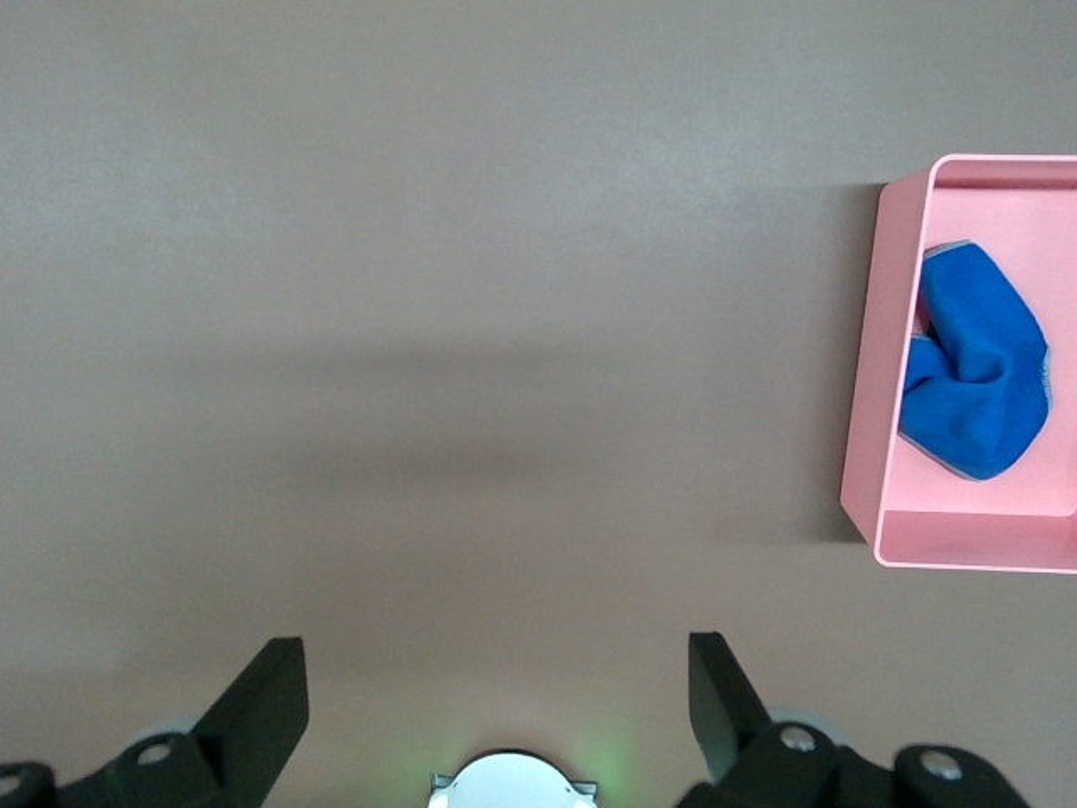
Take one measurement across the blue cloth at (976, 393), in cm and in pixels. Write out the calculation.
Actual span ~ 18.5 cm
Endpoints: (964, 475), (997, 266)
Span in the image = sqrt((997 - 964)**2 + (475 - 266)**2) = 212 px
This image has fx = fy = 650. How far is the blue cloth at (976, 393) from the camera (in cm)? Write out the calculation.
Depth = focal length * actual span / span in the image = 650 * 18.5 / 212 = 56.7 cm
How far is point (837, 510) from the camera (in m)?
0.630
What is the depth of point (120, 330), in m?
0.631
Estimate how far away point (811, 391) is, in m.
0.605
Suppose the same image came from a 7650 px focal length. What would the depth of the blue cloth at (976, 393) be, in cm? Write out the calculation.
Depth = focal length * actual span / span in the image = 7650 * 18.5 / 212 = 667.6 cm
